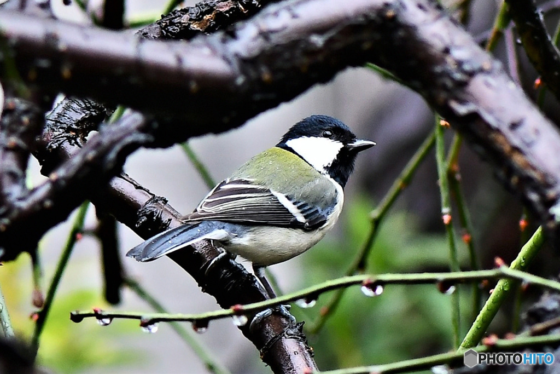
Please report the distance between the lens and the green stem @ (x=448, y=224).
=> 43cm
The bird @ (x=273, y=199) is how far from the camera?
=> 50cm
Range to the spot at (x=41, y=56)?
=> 26cm
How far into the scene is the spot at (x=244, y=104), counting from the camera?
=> 27cm
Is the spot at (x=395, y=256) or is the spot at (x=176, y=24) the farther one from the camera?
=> the spot at (x=395, y=256)
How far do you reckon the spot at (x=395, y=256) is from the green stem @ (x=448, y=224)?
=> 31cm
